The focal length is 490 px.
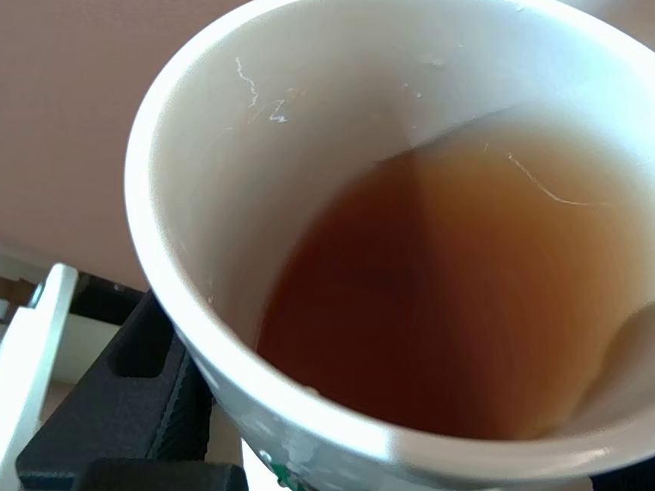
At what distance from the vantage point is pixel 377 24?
97 mm

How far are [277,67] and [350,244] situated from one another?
6.1cm

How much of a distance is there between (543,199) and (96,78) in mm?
310

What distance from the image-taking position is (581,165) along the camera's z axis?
0.330ft

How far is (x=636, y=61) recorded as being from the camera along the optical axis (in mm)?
84

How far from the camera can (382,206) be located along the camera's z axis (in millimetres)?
136

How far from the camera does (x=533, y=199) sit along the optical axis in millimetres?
113

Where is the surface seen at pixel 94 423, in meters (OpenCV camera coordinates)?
(-0.033, 0.025, 0.069)

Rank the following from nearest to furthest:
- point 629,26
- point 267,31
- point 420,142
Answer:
point 267,31 → point 420,142 → point 629,26

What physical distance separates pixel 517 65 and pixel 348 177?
0.048 meters

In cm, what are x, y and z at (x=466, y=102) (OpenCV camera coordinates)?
(3.1, -3.2, 11.1)

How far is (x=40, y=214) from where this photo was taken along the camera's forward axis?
0.377 meters

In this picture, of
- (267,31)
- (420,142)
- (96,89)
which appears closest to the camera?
(267,31)

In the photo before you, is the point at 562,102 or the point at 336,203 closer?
the point at 562,102

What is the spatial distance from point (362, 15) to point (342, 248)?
0.066m

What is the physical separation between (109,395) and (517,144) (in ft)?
0.312

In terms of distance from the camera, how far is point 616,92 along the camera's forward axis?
0.089m

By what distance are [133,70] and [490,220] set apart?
0.284 meters

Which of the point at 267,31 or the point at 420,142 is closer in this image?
the point at 267,31

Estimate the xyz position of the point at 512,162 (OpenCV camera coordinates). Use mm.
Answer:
(43, -19, 113)

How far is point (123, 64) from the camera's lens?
32.4 centimetres

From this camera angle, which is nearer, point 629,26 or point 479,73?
point 479,73

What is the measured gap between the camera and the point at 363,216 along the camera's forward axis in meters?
0.139
